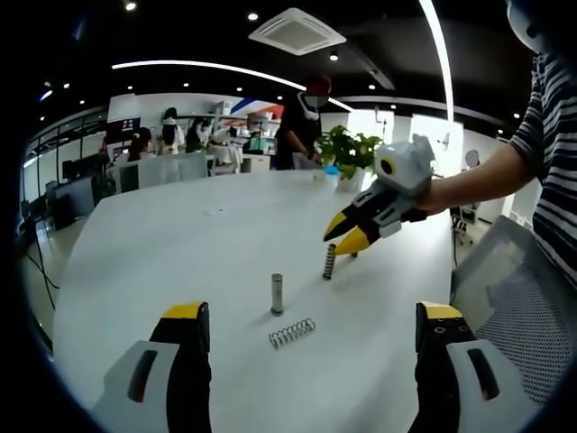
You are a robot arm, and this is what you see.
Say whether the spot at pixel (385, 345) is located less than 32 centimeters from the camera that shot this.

Yes.

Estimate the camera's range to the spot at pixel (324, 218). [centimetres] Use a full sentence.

The spot at pixel (324, 218) is at a depth of 53.9 centimeters.

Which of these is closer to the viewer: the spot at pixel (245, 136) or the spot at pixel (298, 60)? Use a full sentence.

Out of the spot at pixel (245, 136) and the spot at pixel (298, 60), closest to the camera is the spot at pixel (298, 60).

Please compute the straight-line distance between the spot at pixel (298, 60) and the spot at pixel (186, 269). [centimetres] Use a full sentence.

Taking depth into account, the spot at pixel (298, 60) and the spot at pixel (186, 269) are 387.8 centimeters apart.

